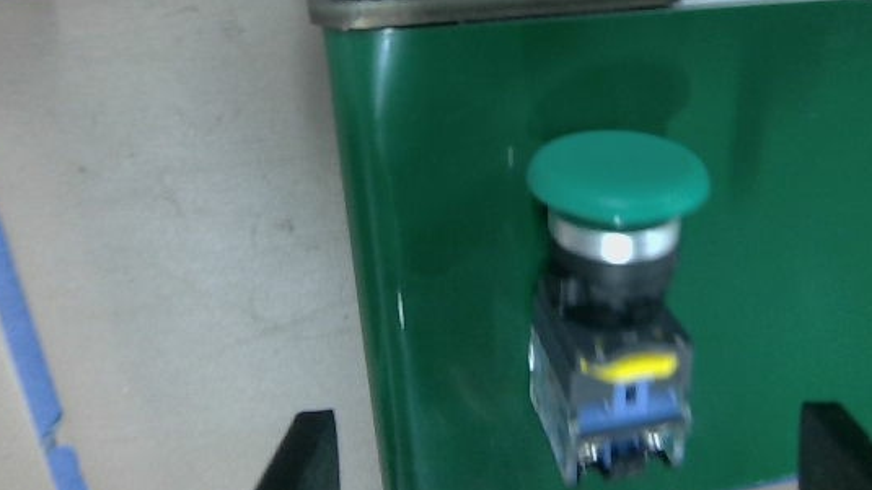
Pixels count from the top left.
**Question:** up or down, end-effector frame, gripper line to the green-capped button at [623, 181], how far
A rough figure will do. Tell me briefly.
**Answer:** Go 5 centimetres up.

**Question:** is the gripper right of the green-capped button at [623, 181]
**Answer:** no

